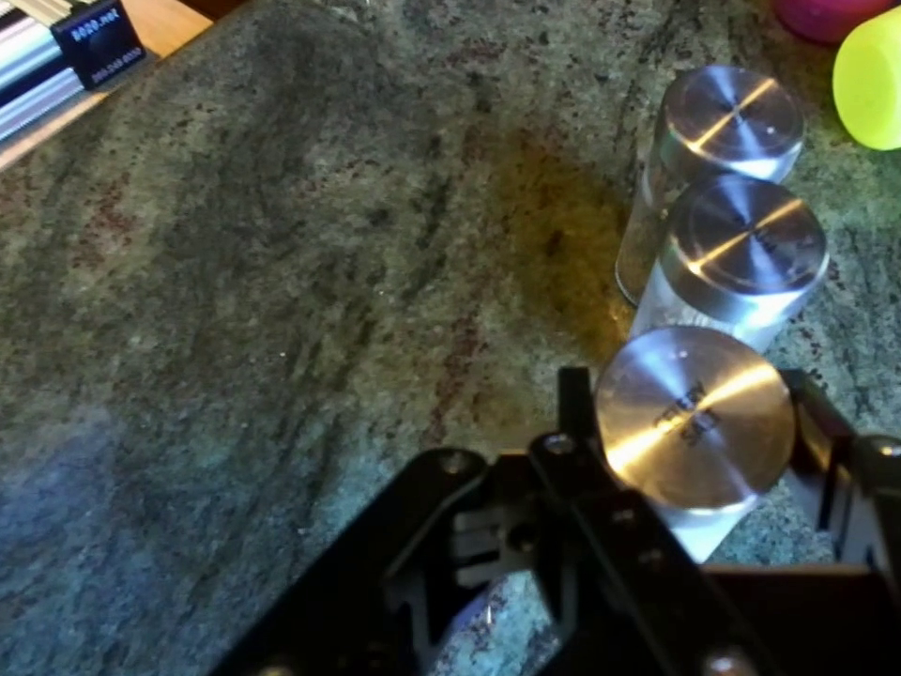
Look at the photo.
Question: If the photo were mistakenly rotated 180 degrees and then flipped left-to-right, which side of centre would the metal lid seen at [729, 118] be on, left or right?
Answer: Right

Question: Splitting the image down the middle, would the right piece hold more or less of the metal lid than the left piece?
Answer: More

